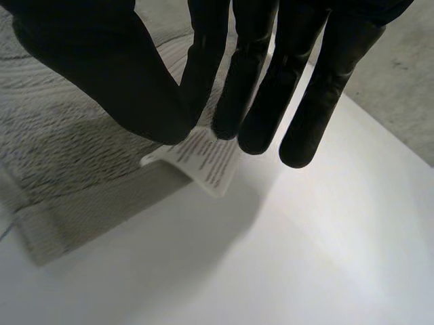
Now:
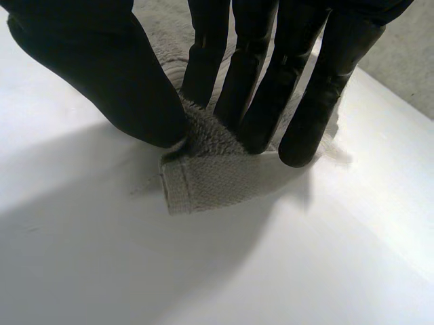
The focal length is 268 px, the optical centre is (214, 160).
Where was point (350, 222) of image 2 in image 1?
[272, 215]
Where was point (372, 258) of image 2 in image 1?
[288, 249]
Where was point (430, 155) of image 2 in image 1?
[365, 150]
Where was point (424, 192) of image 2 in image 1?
[352, 185]
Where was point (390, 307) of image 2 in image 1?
[298, 293]
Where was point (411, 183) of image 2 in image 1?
[341, 177]
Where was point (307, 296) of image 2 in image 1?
[214, 288]
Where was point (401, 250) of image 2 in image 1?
[319, 240]
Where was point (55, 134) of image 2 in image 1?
out of view
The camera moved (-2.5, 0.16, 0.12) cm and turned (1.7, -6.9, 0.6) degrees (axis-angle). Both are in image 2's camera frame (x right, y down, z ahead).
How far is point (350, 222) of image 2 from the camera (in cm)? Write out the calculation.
Match in image 1: (272, 215)
Lens distortion: small
Without the rotation = (272, 215) rotated by (-1.7, 6.9, -0.6) degrees = (308, 225)
Shift in x = 308 - 350 = -42 px
Pixels from centre = 308 - 214 = 94 px
Depth = (focal length · move right - pixels from centre · move ahead) / shift = (268 · (-2.5) - 94 · 0.12) / (-42) = (-670 - 11.28) / (-42) = -681.28 / (-42) = 16.2 cm
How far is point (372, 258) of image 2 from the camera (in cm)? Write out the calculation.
Match in image 1: (288, 249)
Lens distortion: small
Without the rotation = (288, 249) rotated by (-1.7, 6.9, -0.6) degrees = (326, 261)
Shift in x = 326 - 372 = -46 px
Pixels from centre = 326 - 214 = 112 px
Depth = (focal length · move right - pixels from centre · move ahead) / shift = (268 · (-2.5) - 112 · 0.12) / (-46) = (-670 - 13.44) / (-46) = -683.44 / (-46) = 14.9 cm
